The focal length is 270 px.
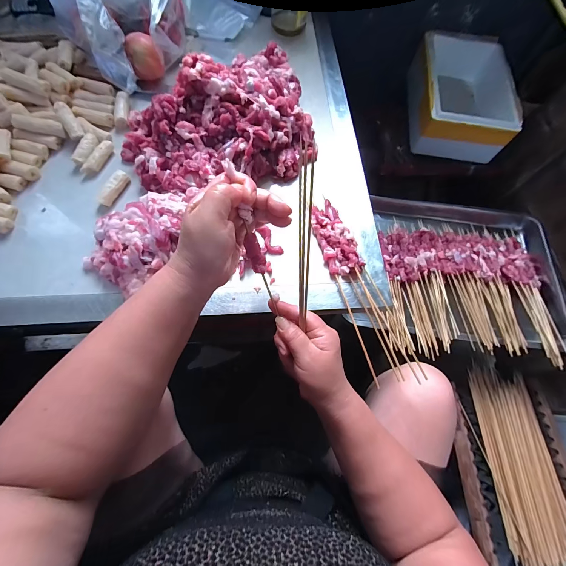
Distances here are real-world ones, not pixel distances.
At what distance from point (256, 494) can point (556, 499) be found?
586mm

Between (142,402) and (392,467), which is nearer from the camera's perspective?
(142,402)

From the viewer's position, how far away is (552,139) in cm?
67.0

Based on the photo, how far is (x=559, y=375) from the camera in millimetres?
686

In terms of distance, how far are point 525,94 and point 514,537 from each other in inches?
44.05

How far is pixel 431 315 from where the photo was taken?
54.4 cm

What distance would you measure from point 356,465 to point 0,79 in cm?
75.3

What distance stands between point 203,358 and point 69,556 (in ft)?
2.116

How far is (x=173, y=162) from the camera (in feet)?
1.324

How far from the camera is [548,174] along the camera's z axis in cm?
68.7

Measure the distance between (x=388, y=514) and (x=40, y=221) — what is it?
1.936ft

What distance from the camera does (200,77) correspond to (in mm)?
386

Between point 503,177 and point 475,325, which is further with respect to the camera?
point 503,177

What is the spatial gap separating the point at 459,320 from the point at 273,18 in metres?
0.750

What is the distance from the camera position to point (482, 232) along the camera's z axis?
2.131ft

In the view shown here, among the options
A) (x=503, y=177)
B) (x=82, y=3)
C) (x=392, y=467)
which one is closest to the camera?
(x=392, y=467)

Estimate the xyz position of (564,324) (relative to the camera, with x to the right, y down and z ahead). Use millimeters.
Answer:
(579, 85, 562)

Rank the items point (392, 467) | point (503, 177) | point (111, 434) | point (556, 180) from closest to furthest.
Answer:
1. point (111, 434)
2. point (392, 467)
3. point (556, 180)
4. point (503, 177)

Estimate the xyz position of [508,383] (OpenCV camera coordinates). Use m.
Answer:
(0.491, 0.219, 0.596)

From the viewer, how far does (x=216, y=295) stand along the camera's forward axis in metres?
0.367

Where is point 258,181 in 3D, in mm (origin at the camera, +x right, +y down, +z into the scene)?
(-40, -166, 446)

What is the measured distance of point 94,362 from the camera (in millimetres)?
220

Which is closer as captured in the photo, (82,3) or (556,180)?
(82,3)
